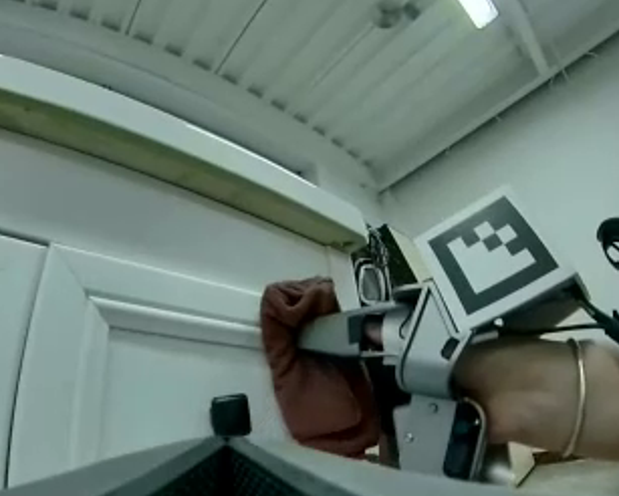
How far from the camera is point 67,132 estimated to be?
0.189 m

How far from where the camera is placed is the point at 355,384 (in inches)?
9.19

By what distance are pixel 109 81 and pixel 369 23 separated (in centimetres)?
180.5

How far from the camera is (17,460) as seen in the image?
88mm

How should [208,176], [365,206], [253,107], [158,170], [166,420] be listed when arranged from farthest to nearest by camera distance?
[365,206], [253,107], [208,176], [158,170], [166,420]

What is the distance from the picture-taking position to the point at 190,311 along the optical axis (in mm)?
211

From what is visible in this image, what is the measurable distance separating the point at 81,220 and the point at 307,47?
7.679ft

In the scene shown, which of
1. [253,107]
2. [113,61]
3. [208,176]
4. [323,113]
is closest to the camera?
[208,176]

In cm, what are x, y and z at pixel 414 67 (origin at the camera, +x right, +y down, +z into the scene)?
(84.9, -137.0, 225.9)

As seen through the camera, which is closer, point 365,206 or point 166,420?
point 166,420

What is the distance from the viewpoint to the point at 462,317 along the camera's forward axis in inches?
6.06

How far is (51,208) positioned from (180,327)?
13.4cm

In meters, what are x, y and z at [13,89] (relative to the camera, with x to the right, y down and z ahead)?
(-0.208, -0.131, 0.147)

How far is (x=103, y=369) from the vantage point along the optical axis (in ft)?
0.493

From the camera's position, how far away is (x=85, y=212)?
0.189m

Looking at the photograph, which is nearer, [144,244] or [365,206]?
[144,244]

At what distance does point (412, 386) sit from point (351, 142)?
9.646 ft

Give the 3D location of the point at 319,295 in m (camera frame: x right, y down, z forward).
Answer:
(0.009, 0.038, 0.245)

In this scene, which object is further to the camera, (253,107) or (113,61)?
(253,107)

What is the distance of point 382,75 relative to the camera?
7.552ft

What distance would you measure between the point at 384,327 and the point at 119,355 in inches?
6.91

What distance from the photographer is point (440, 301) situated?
6.50 inches

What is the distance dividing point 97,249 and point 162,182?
97mm
